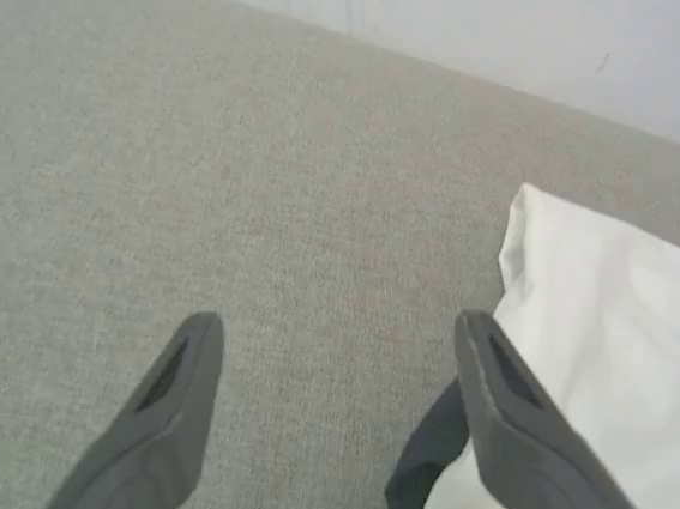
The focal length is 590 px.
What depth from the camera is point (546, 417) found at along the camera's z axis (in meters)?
0.08

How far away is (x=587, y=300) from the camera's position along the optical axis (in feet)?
0.74

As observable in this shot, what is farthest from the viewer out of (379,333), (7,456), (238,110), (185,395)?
(238,110)

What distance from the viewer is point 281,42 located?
1.291 feet

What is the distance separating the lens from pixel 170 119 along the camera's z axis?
0.29 metres

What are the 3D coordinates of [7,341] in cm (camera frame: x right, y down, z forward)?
(-10.8, 2.9, 19.4)

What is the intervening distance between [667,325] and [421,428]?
0.367 feet

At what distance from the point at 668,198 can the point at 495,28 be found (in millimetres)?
291

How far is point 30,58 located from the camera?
0.31 metres

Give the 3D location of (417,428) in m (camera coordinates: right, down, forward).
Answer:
(0.026, 0.060, 0.202)

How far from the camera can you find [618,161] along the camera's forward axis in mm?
386

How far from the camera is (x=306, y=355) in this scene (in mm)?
215

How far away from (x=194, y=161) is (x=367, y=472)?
160 mm

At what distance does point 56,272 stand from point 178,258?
43 millimetres

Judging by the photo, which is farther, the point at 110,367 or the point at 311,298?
the point at 311,298

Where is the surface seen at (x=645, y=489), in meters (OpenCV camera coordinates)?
(0.102, 0.079, 0.193)

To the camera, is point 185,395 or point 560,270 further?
point 560,270

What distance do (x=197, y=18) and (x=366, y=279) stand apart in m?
0.24

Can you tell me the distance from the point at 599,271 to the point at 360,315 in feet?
0.33

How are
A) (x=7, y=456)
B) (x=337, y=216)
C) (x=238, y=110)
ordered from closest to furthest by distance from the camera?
(x=7, y=456), (x=337, y=216), (x=238, y=110)

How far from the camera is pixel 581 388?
20.4 centimetres

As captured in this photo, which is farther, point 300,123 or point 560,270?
point 300,123

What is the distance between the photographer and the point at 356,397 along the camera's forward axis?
0.21 m
